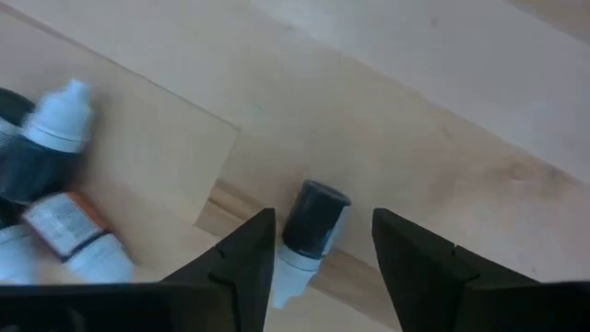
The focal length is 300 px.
To get the white cap near x=56, y=127 sliding away from the bottle near x=318, y=215, which side of it do I hit, right or left, camera view?
right
With y growing downward, would a filter keeping objects whose y is smaller than the y of the white cap near x=56, y=127 keep the bottle near x=318, y=215?
no
Suppose the white cap near x=56, y=127 gets flicked horizontally so it leaves the picture as soon as possible. Does it go left or right?
left
